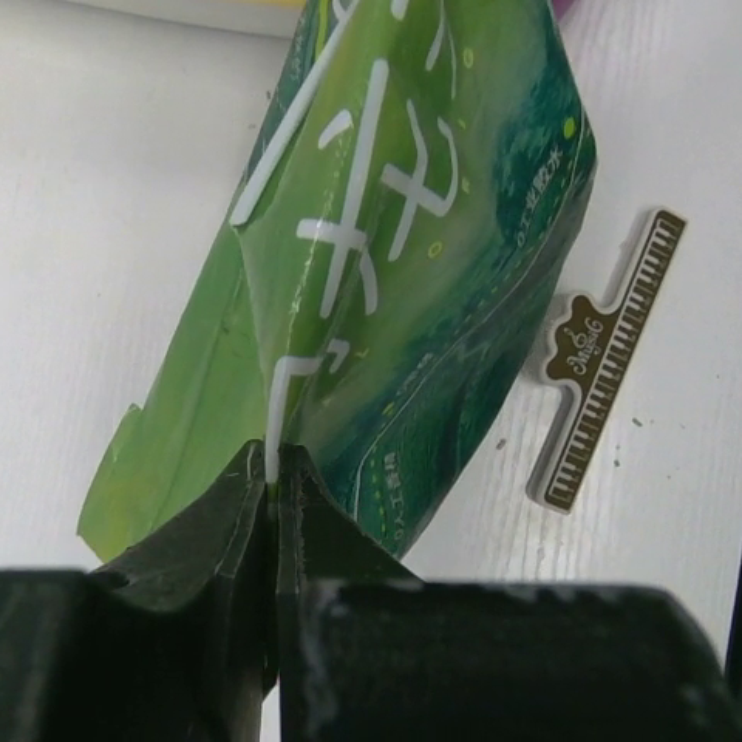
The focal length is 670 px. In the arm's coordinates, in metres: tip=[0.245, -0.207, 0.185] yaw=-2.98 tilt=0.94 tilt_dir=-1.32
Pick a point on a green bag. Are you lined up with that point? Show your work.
Green bag: pixel (368, 302)
Where the gripper would land, going straight down: (342, 429)
Gap right in the picture ≈ 0.020 m
Gap up in the picture ≈ 0.030 m
Picture right, in the arm's axes = (cos(yaw), sin(yaw)) = (cos(-2.98), sin(-2.98)) = (-0.987, -0.161)
Picture up, in the arm's axes = (-sin(yaw), cos(yaw)) = (0.161, -0.987)
Move = gap right · picture right + gap up · picture up = 0.020 · (-0.987, -0.161) + 0.030 · (0.161, -0.987) = (-0.015, -0.033) m
Target = tip + move = (0.245, -0.207) + (-0.015, -0.033) = (0.230, -0.240) m
Distance to move = √((-0.015)² + (-0.033)²) = 0.036 m
Lined up (within 0.02 m)? 0.036 ≥ 0.02, so no
